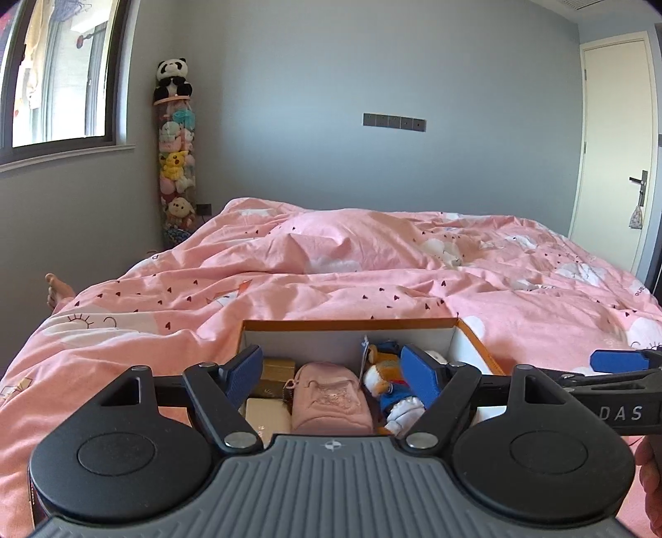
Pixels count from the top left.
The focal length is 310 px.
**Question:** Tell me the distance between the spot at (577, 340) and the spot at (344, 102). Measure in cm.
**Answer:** About 191.4 centimetres.

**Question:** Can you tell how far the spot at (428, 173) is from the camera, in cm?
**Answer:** The spot at (428, 173) sits about 195.7 centimetres away.

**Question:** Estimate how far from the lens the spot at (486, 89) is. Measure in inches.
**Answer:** Somewhere near 66.8 inches.

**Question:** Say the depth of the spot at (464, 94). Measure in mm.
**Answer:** The depth is 1725 millimetres.

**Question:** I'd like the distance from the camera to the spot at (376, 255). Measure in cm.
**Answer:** Somewhere near 73.7 centimetres.

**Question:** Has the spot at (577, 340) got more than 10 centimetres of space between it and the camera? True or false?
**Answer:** True

